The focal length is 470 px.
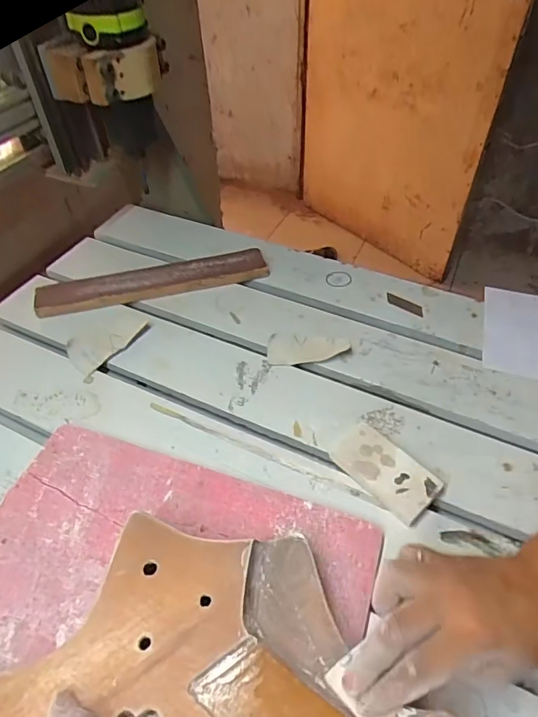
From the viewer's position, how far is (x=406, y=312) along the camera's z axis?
0.60 m

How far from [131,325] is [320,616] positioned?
394 mm

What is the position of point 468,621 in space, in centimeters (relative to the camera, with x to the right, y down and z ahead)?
(12.3, 16.3, 29.1)

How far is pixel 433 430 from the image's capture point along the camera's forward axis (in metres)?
0.49

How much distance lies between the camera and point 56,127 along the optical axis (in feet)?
1.89

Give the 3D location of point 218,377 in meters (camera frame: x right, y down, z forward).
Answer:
(-0.057, 0.022, 0.535)

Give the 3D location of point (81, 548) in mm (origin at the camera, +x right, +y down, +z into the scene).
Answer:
(-159, 162, 401)

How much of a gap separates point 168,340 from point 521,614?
436mm

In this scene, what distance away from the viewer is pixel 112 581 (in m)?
0.34

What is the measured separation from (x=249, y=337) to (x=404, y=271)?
1492 mm

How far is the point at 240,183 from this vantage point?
236.6cm

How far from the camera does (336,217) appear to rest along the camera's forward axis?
6.582 ft

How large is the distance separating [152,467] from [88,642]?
16.1cm

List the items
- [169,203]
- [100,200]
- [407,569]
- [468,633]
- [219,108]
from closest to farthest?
[468,633] → [407,569] → [169,203] → [100,200] → [219,108]

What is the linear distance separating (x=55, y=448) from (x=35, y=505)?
0.06m

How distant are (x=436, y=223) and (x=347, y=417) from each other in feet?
4.59

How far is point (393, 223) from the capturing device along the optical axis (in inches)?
71.62

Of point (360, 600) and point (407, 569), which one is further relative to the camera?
point (360, 600)

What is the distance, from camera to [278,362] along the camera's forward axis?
54.7cm

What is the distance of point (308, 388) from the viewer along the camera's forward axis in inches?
20.83

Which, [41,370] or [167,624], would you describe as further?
[41,370]

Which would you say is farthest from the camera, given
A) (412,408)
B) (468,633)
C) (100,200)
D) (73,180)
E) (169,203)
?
(100,200)

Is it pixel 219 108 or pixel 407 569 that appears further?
pixel 219 108
